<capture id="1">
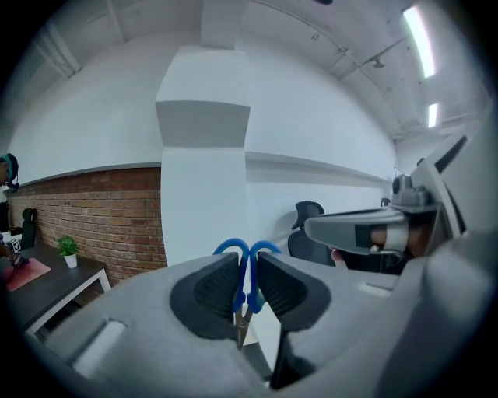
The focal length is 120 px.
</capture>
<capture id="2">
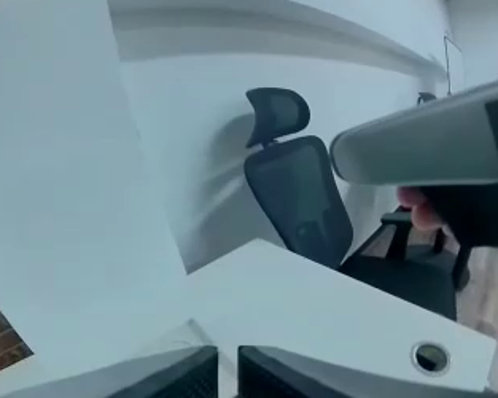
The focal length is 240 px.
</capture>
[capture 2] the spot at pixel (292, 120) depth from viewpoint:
88.8 cm
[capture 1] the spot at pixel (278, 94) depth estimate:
69.5 cm
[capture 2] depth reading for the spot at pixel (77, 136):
39.2 cm
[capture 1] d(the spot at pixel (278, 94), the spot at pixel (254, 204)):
83.7 cm
